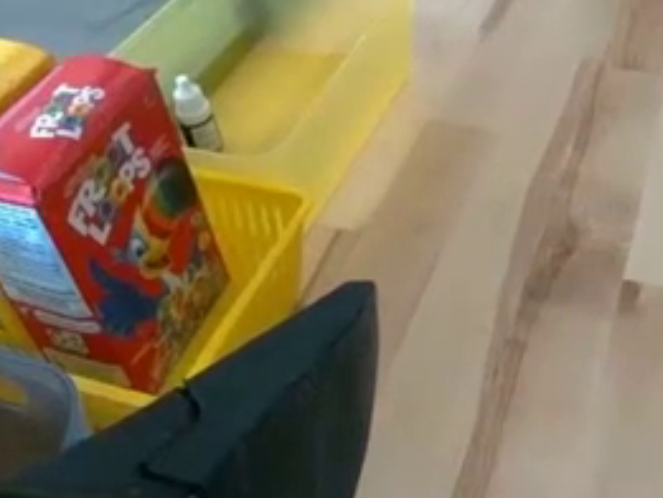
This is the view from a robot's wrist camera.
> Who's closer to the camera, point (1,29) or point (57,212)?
point (57,212)
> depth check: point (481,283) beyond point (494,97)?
Nope
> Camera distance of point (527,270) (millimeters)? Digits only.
382
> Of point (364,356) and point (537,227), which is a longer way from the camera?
point (537,227)
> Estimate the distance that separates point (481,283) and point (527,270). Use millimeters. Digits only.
23
